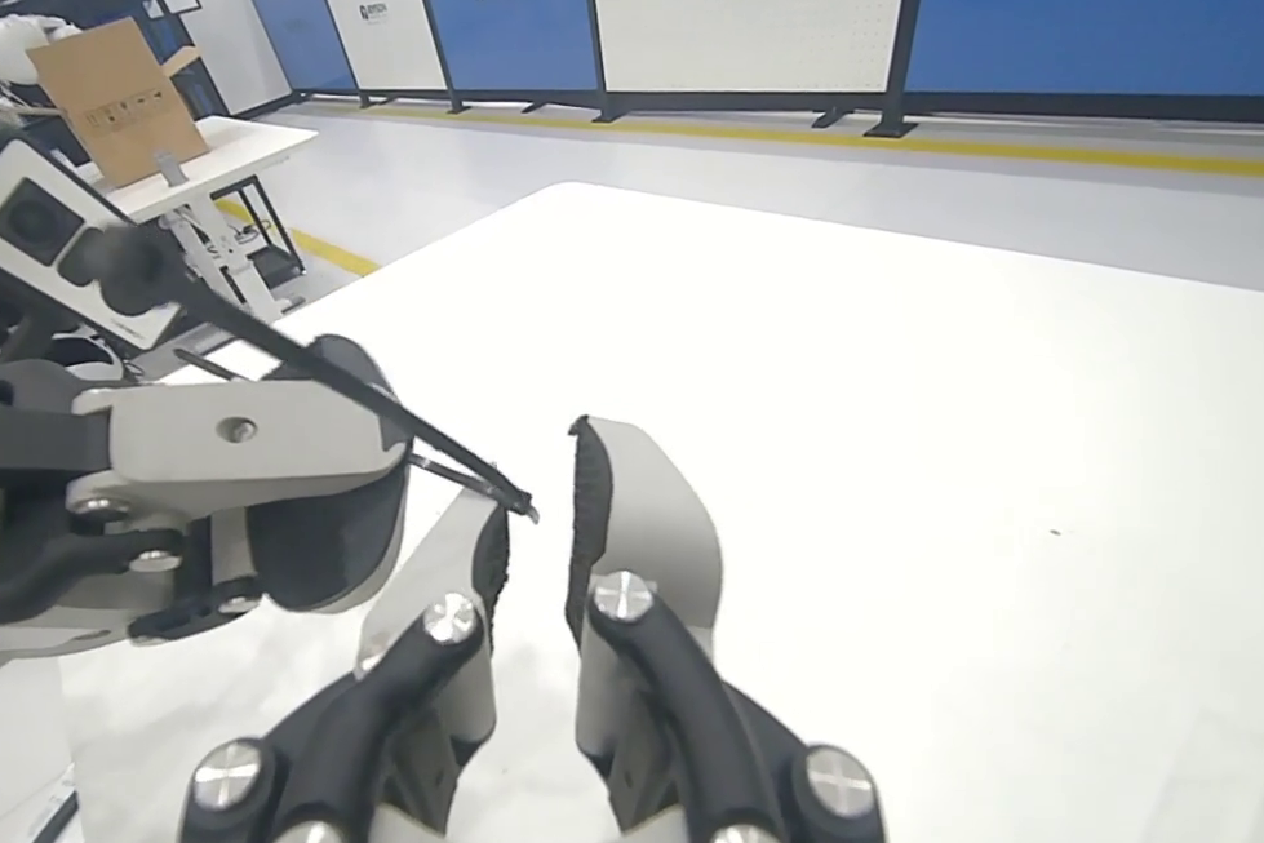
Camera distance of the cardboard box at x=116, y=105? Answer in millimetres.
1231 mm.

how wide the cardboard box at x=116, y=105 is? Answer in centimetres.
23.0 cm.

